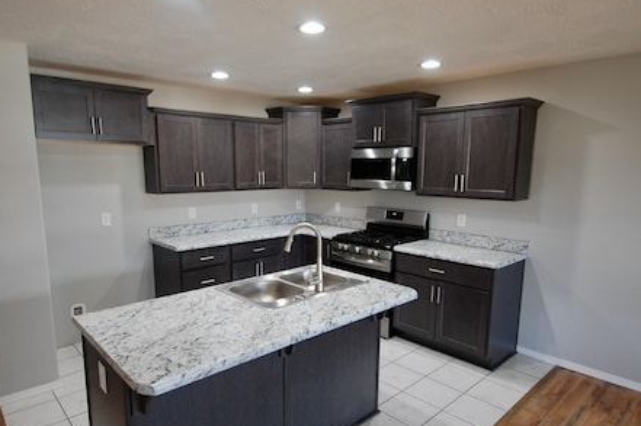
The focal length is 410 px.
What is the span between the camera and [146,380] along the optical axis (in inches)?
56.0

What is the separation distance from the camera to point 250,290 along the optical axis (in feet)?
8.40

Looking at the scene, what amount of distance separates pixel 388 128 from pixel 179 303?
107 inches

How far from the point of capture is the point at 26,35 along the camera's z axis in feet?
8.13

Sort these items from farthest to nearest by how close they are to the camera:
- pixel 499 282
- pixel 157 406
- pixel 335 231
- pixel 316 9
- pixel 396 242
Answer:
pixel 335 231
pixel 396 242
pixel 499 282
pixel 316 9
pixel 157 406

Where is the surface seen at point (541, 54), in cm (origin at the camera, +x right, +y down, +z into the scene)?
(156, -112, 303)

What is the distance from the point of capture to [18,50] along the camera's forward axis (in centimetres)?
264

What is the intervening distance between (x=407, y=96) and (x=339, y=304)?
2410 mm

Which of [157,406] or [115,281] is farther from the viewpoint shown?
[115,281]

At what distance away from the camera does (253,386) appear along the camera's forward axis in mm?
1990

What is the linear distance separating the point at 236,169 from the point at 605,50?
328 cm

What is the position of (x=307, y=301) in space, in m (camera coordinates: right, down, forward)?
(-0.08, 0.49, 2.26)

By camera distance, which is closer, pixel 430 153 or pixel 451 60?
pixel 451 60

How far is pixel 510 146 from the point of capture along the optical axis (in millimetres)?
3374

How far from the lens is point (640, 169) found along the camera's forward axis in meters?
3.06

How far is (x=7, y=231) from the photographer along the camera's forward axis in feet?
8.89

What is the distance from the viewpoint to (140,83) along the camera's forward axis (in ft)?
12.8

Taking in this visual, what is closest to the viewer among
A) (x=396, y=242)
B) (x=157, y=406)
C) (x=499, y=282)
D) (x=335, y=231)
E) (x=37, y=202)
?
(x=157, y=406)

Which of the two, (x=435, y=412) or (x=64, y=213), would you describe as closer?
(x=435, y=412)

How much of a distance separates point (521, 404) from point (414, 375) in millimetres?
753

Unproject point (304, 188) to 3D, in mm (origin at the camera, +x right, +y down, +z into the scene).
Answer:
(-197, -285, 4843)

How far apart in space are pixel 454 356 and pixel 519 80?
7.97 ft

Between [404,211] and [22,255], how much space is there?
3.37 metres
